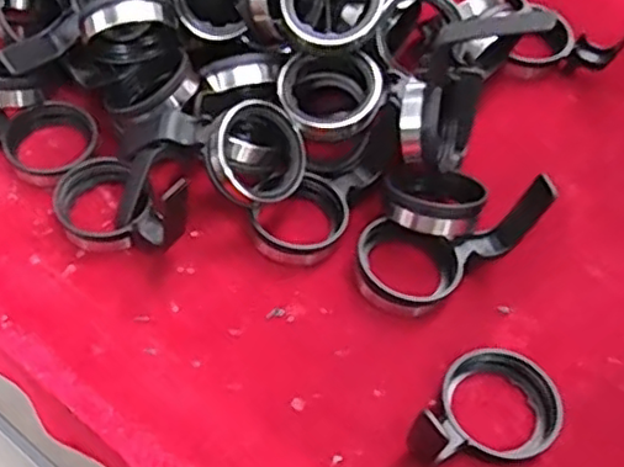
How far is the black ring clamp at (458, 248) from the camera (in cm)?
48.9
